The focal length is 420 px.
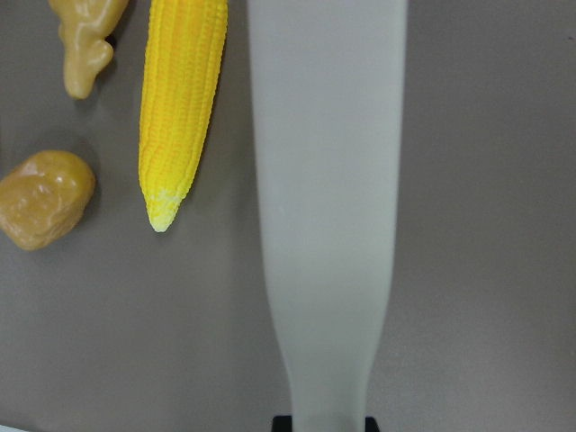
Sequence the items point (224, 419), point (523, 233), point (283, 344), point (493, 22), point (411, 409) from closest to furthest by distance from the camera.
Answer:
point (283, 344)
point (493, 22)
point (523, 233)
point (411, 409)
point (224, 419)

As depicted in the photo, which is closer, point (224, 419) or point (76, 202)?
point (76, 202)

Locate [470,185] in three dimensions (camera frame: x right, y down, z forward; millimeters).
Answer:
(136, -22, 313)

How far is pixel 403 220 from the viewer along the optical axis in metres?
0.328

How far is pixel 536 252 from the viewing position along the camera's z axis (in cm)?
31.7

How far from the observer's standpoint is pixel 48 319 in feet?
1.331

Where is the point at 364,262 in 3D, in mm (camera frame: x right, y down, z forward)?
(30, 19, 165)

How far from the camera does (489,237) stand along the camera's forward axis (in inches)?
12.60

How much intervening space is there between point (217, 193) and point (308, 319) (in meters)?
0.215

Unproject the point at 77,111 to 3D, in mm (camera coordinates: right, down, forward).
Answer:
(-177, -87, 349)

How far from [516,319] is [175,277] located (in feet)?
0.942

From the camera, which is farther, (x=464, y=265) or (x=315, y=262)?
(x=464, y=265)

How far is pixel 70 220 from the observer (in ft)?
1.143

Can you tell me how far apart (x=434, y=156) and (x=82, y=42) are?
0.911 feet

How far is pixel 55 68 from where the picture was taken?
34.1 centimetres

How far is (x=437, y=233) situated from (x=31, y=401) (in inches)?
17.38

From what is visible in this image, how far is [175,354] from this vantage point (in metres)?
0.393

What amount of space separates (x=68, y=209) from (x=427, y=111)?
0.951ft

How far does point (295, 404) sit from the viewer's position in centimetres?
14.2

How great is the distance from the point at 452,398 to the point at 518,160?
208 millimetres

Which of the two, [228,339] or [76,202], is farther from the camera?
[228,339]

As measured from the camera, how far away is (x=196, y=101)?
0.976 feet

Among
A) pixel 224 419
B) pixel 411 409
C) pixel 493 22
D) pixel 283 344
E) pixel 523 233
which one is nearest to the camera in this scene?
pixel 283 344
